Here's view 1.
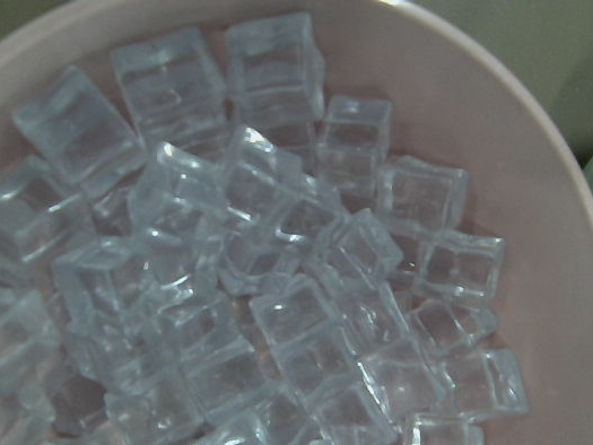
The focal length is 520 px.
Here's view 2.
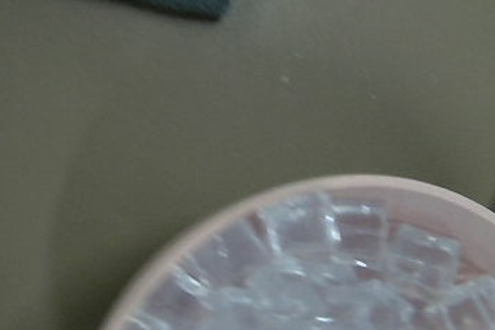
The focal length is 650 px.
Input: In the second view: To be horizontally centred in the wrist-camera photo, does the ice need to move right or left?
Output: left
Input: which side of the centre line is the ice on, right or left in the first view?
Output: left
